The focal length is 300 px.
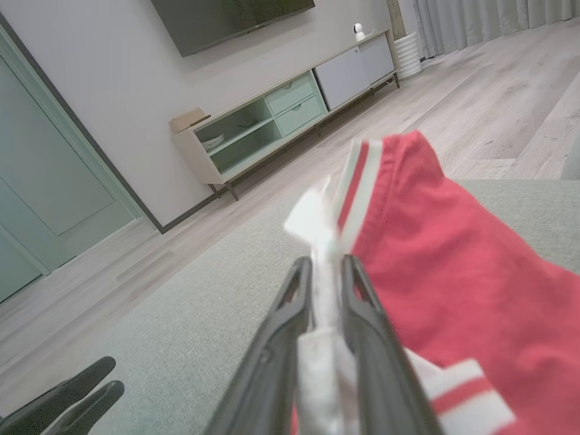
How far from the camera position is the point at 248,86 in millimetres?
2270

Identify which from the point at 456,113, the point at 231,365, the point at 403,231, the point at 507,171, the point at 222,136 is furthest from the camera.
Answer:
the point at 222,136

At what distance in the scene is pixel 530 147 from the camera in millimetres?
964

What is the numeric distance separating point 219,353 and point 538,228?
27.3 centimetres

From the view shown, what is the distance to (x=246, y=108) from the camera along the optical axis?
214.5cm

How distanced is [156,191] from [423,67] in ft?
9.361

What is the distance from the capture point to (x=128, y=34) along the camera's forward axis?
6.067 feet

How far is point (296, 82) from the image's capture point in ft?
7.005

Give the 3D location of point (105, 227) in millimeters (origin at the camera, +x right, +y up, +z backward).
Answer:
(-1483, -87, -2557)

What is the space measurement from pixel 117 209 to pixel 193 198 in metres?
0.852

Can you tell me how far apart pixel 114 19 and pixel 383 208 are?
2250 millimetres

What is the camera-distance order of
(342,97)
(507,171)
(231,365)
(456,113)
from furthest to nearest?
(342,97) → (456,113) → (507,171) → (231,365)

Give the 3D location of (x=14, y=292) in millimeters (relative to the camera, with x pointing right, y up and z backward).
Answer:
(-2083, -568, -2370)

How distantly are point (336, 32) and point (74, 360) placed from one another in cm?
289.0

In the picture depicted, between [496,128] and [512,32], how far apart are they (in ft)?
7.741

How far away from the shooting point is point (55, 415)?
19.1cm

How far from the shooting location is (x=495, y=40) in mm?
2749

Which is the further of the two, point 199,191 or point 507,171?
point 199,191

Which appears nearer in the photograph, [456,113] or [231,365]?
[231,365]

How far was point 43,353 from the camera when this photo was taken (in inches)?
55.44

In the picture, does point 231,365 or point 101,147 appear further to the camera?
point 101,147

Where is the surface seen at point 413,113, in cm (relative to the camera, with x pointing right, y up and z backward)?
(79.6, 67.3, -189.7)

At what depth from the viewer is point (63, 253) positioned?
95.54 inches
